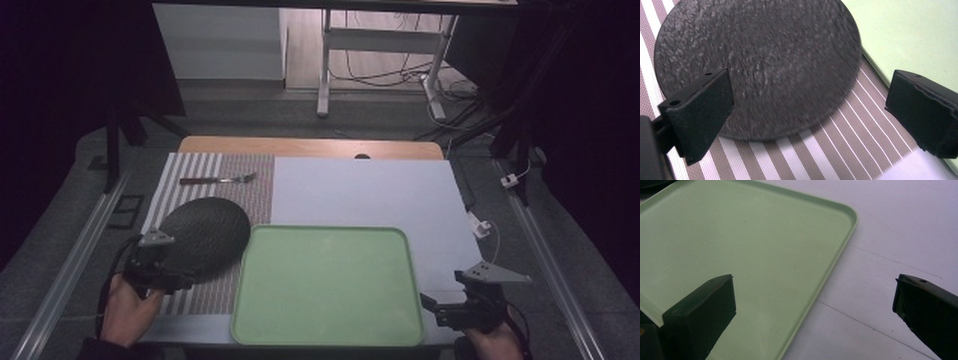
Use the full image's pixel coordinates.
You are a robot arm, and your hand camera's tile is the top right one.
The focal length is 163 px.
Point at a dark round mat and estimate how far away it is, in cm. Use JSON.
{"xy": [756, 63], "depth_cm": 17.2}
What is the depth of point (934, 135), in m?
0.064
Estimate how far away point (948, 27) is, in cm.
20.9
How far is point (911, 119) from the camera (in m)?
0.075
